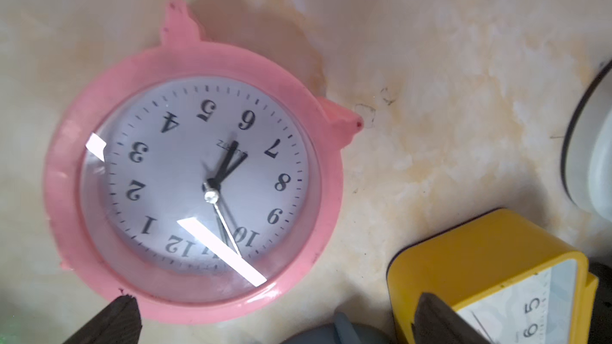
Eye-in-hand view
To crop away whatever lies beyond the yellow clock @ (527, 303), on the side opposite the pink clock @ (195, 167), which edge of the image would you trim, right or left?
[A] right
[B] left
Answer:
A
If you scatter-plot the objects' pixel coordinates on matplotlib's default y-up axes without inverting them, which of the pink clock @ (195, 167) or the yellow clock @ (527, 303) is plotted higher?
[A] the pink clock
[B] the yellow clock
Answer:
B
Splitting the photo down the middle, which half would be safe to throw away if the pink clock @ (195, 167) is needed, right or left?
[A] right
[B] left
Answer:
A
